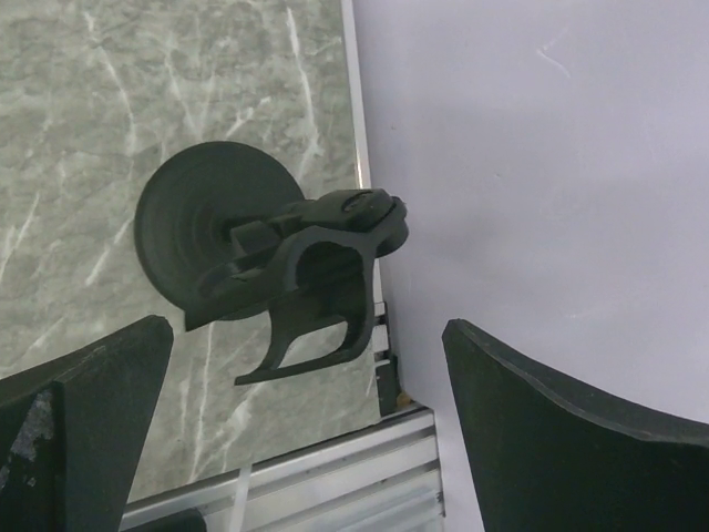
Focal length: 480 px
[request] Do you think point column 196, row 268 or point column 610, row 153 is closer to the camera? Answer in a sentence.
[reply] I'd say point column 610, row 153.
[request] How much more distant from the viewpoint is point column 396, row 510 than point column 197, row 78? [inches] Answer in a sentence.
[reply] Depth difference is 3.4 inches.
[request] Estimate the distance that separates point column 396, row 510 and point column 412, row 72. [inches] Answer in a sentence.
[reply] The distance is about 13.3 inches.
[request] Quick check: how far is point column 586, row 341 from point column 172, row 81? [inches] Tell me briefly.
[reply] Best guess: 11.3 inches.
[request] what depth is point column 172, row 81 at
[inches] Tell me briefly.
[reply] 11.5 inches from the camera.
